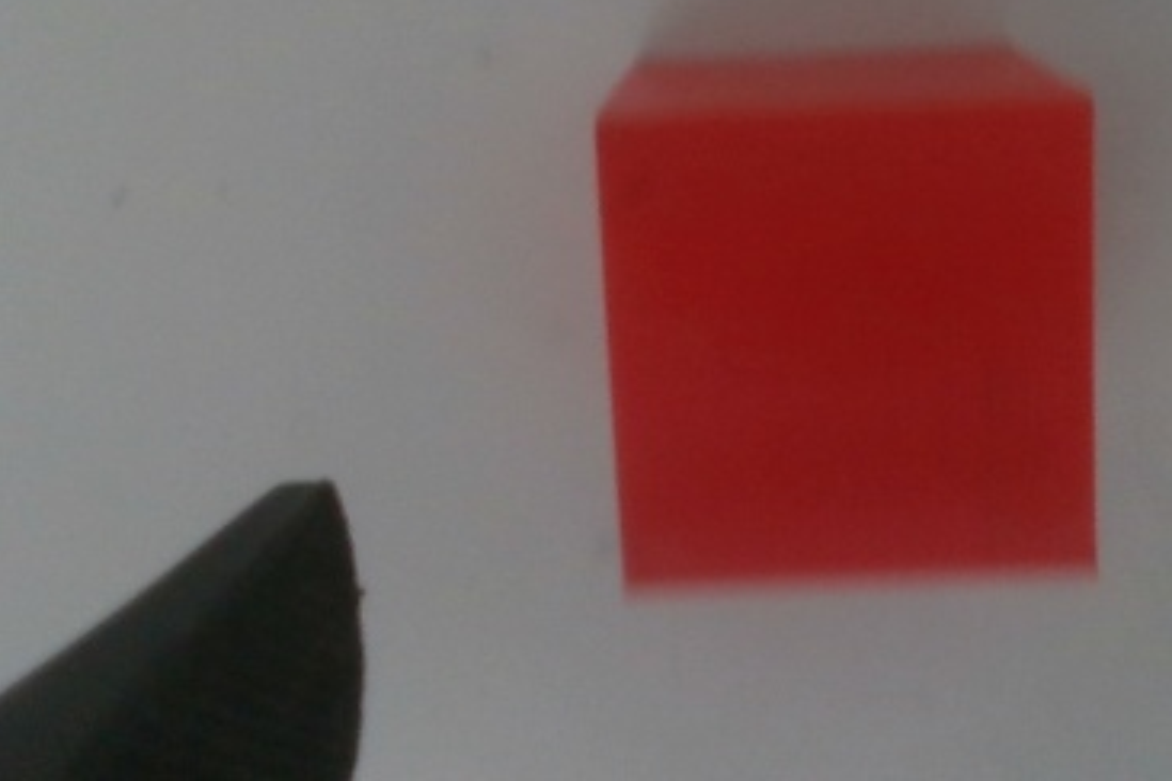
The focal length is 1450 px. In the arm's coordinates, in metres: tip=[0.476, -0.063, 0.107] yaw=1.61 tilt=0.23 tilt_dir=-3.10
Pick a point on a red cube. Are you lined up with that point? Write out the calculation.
Red cube: pixel (853, 324)
Spot straight below the gripper: (817, 459)
Error right in the image ~ 0.005 m
Error up in the image ~ 0.014 m
Image right, in the arm's axes = (cos(yaw), sin(yaw)) = (cos(1.61), sin(1.61)) = (-0.039, 0.999)
Image up, in the arm's axes = (-sin(yaw), cos(yaw)) = (-0.999, -0.039)
Move = error right * image right + error up * image up = 0.005 * (-0.039, 0.999) + 0.014 * (-0.999, -0.039) = (-0.014, 0.004) m
Goal = tip + move = (0.476, -0.063) + (-0.014, 0.004) = (0.462, -0.059) m
Length of the move = sqrt((-0.014)**2 + 0.004**2) = 0.015 m
Lined up (within 0.02 m)? 0.015 < 0.02, so yes
